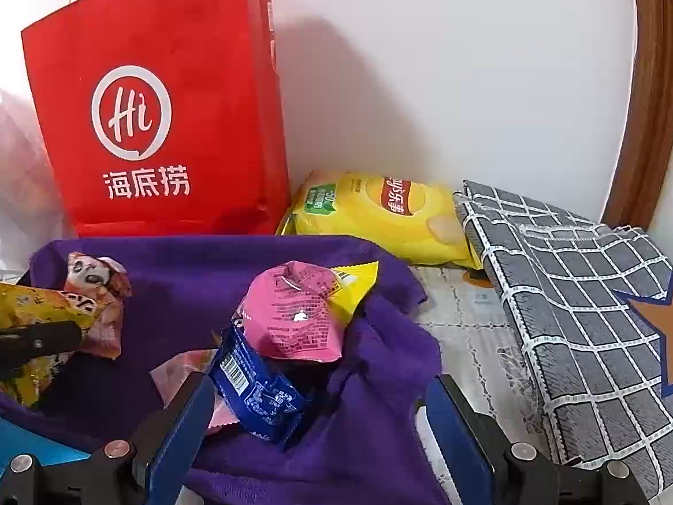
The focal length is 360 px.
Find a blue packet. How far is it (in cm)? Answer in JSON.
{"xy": [255, 389], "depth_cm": 16.9}
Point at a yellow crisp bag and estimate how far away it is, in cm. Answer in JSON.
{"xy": [382, 216], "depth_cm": 31.3}
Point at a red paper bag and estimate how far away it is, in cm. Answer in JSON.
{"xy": [164, 111], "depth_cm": 23.6}
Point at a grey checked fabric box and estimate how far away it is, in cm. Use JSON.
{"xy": [601, 321], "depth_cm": 22.7}
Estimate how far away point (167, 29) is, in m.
0.192
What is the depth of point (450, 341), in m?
0.246
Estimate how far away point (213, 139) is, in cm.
24.9
